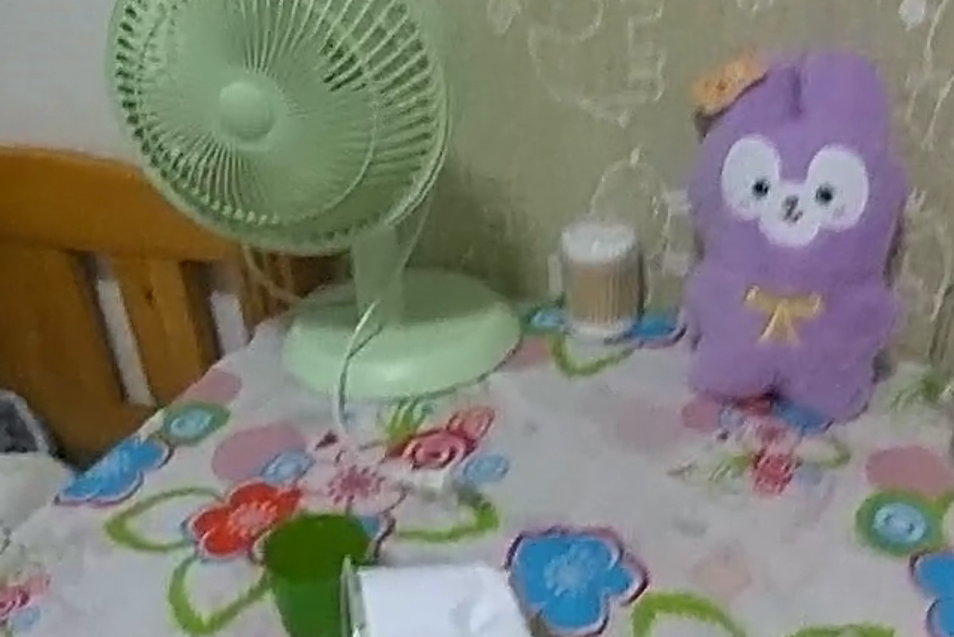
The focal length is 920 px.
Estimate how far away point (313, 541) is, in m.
0.440
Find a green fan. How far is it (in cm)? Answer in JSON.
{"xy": [280, 90], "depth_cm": 46.7}
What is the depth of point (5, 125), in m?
0.890
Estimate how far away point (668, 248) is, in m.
0.636
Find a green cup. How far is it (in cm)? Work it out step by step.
Pixel: (306, 556)
Opposite edges: (292, 636), (323, 513)
Apparent size = sqrt((323 - 292)**2 + (636 - 513)**2) = 127 px
Real size ~ 6.1 cm
Distance from the camera = focal length * real size / apparent size = 920 * 6.1 / 127 = 44.2 cm
